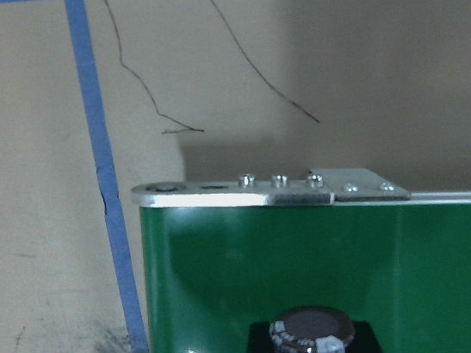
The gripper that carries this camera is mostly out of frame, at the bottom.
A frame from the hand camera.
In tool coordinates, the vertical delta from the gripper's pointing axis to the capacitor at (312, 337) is 2.0cm up.
